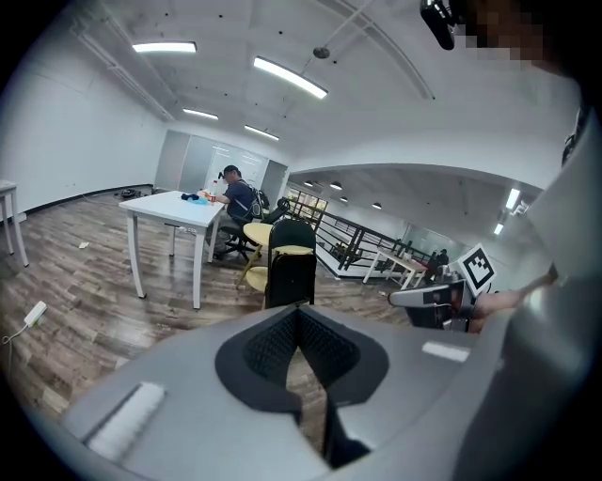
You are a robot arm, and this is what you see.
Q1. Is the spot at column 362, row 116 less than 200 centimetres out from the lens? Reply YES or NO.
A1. NO

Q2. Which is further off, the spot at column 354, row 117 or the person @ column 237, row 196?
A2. spot at column 354, row 117

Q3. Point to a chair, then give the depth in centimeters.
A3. column 293, row 268, 99 centimetres

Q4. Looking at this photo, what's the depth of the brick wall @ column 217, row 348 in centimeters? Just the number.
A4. Not in frame

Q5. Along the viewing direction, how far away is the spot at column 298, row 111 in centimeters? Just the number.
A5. 348

